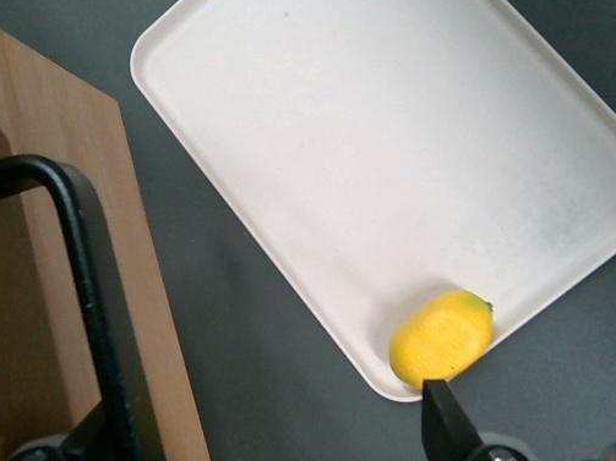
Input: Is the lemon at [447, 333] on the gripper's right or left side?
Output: Confirmed: right.
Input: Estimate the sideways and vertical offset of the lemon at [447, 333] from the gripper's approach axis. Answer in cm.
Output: Go 10.4 cm to the right and 4.1 cm down.
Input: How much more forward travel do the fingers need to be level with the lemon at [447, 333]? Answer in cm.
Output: Around 16.4 cm to go.
